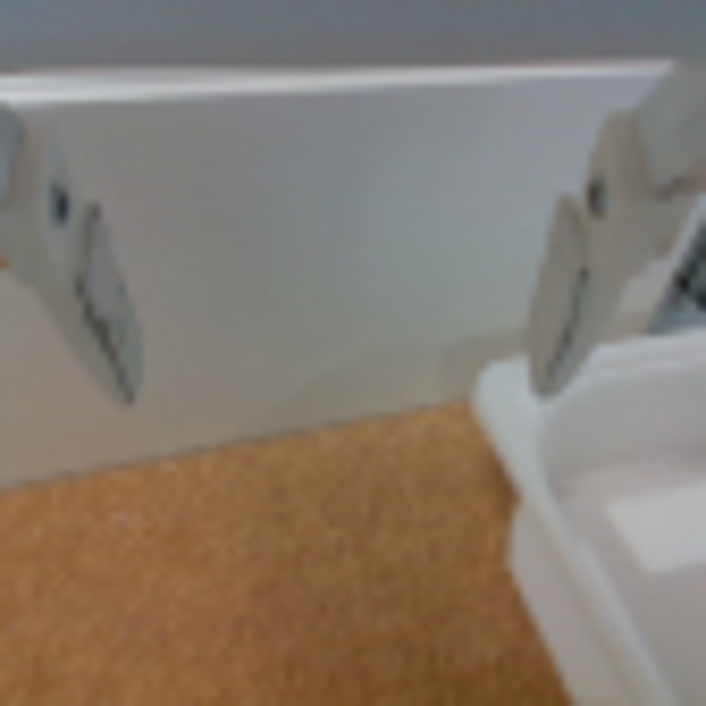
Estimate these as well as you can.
- I want the one farther from the camera, the surface at (626, 533) or the surface at (231, 163).
= surface at (626, 533)
- Is the surface at (105, 416) at a shallower depth than the surface at (214, 138)? (Y/N)
= N
- Say which is more distant from the camera: the surface at (306, 205) or the surface at (676, 525).
= surface at (676, 525)
- How far is the surface at (189, 96) from where the picture was taken? (Unit: inches) Digits only.
= 14.7
- how far between the surface at (189, 96) and the surface at (676, 525)
(Unit: inches) Digits only.
= 14.7
